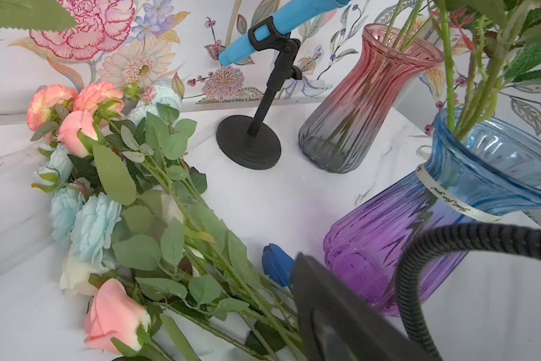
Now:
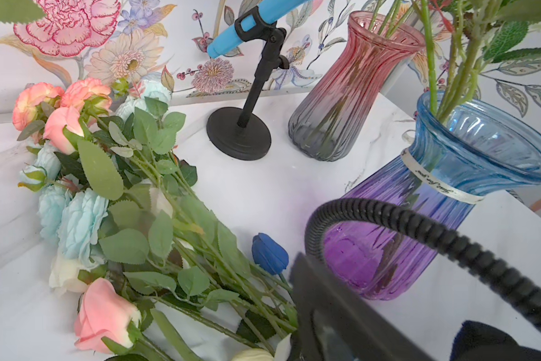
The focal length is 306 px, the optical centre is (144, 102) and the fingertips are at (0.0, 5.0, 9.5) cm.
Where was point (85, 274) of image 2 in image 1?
[96, 277]
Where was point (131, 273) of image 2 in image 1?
[142, 278]
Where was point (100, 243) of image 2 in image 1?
[113, 248]
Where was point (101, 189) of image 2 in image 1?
[114, 194]
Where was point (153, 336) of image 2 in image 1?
[161, 341]
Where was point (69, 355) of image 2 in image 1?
[78, 353]
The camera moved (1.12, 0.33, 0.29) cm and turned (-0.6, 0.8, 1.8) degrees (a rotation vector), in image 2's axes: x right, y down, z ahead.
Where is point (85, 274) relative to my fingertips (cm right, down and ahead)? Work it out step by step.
Same point in image 1: (96, 277)
Lens distortion: small
With the camera's turn undone = (96, 277) rotated by (0.6, -0.8, -1.8) degrees = (97, 275)
Shift in x = 97 - 85 = 12 px
Pixels from centre = 97 - 144 = -47 px
Depth = (focal length * move right - pixels from centre * move ahead) / shift = (306 * 1.12 - (-47) * 0.29) / 12 = (342.72 - (-13.63)) / 12 = 356.35 / 12 = 29.7 cm
Right of the camera ~ -5.7 cm
Down from the camera ~ 15.6 cm
Offset = (right, down, depth) - fingertips = (-5.7, 15.6, 29.7) - (0.0, 5.0, 9.5) = (-5.7, 10.6, 20.2) cm
Between the fingers? no
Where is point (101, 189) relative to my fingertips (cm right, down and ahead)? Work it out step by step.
Same point in image 1: (114, 194)
Lens distortion: small
With the camera's turn undone = (114, 194) rotated by (0.6, -0.8, -1.8) degrees = (113, 192)
Shift in x = 113 - 101 = 12 px
Pixels from centre = 113 - 144 = -31 px
Depth = (focal length * move right - pixels from centre * move ahead) / shift = (306 * 1.12 - (-31) * 0.29) / 12 = (342.72 - (-8.99)) / 12 = 351.71 / 12 = 29.3 cm
Right of the camera ~ -4.1 cm
Down from the camera ~ 7.9 cm
Offset = (right, down, depth) - fingertips = (-4.1, 7.9, 29.3) - (0.0, 5.0, 9.5) = (-4.1, 2.9, 19.8) cm
Between the fingers? no
